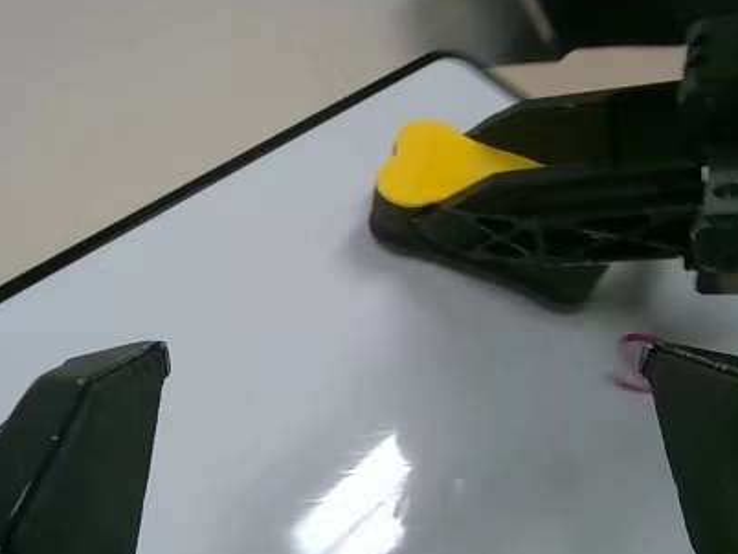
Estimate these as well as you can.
Which is closer to the camera if you compare the point at (116, 553) and the point at (415, 129)? Answer: The point at (116, 553)
Which is closer to the camera if you compare the point at (87, 398) and the point at (322, 281)? Answer: The point at (87, 398)
From the point at (424, 235), how far is the point at (322, 281)? Round it. Answer: ~3 cm
